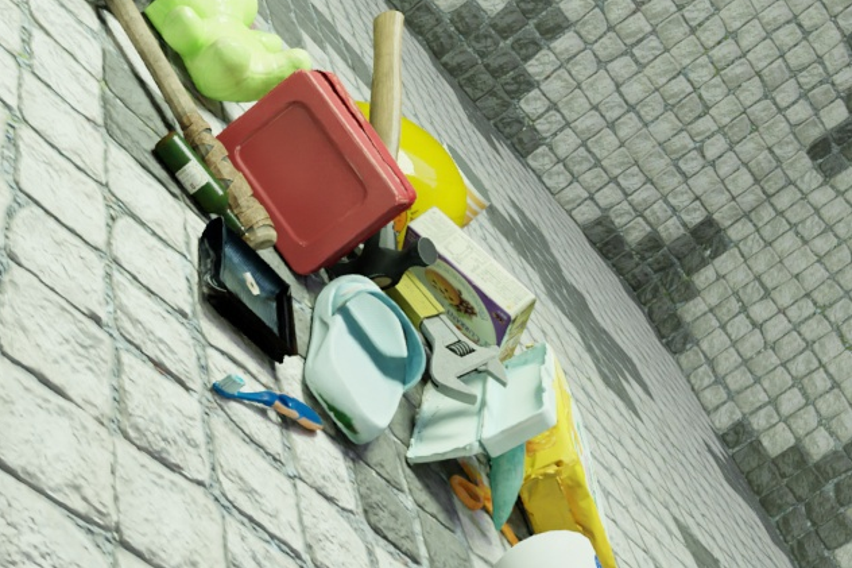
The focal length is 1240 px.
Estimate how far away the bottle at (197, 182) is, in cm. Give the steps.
Edge pixels: (161, 138), (242, 233)
Real size across the view ≈ 10.2 cm
Apparent size = sqrt((242 - 161)^2 + (233 - 138)^2) = 125 px
Depth = focal length * real size / apparent size = 1240 * 10.2 / 125 = 101.2 cm
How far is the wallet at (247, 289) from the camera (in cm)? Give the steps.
Edge pixels: (198, 246), (297, 349)
Real size across the view ≈ 10.9 cm
Apparent size = sqrt((297 - 198)^2 + (349 - 246)^2) = 143 px
Depth = focal length * real size / apparent size = 1240 * 10.9 / 143 = 94.5 cm
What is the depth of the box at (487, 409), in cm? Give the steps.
Edge pixels: (408, 447), (556, 391)
Real size across the view ≈ 14.4 cm
Apparent size = sqrt((556 - 408)^2 + (447 - 391)^2) = 158 px
Depth = focal length * real size / apparent size = 1240 * 14.4 / 158 = 113.0 cm
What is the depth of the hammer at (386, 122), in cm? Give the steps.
Edge pixels: (400, 12), (352, 273)
Real size across the view ≈ 26.5 cm
Apparent size = sqrt((400 - 352)^2 + (273 - 12)^2) = 265 px
Depth = focal length * real size / apparent size = 1240 * 26.5 / 265 = 124.0 cm
